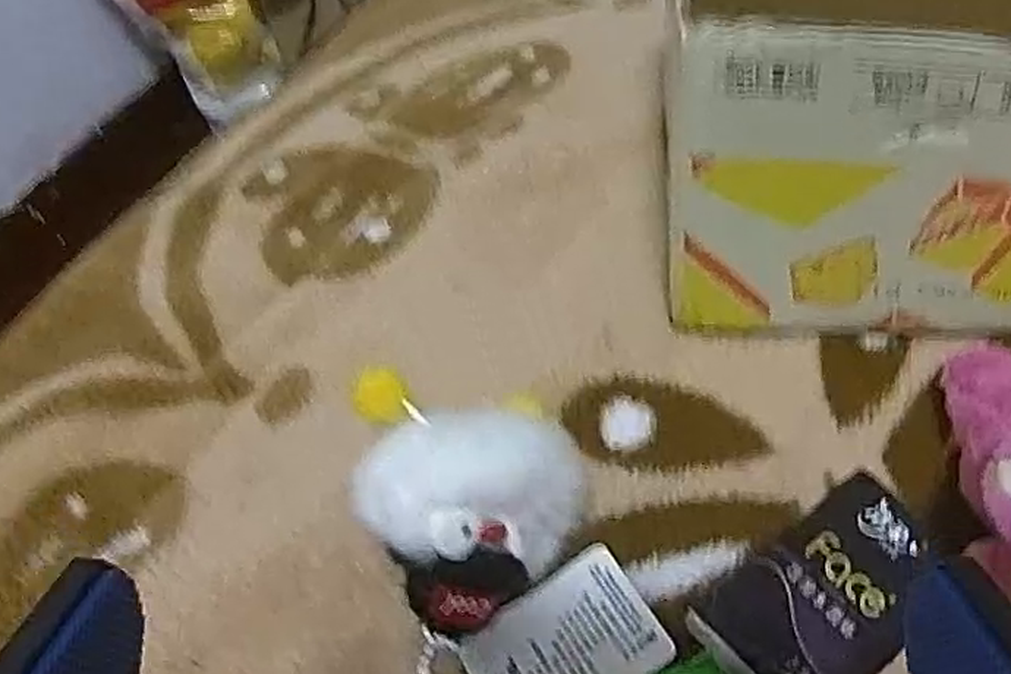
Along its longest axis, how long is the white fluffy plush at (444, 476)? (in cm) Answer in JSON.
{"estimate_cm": 6.2}
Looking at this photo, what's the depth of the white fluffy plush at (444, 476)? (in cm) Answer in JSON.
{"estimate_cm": 22.3}
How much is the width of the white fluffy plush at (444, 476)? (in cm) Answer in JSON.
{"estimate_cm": 3.8}
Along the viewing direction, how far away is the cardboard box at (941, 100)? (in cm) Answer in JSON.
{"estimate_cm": 22.3}
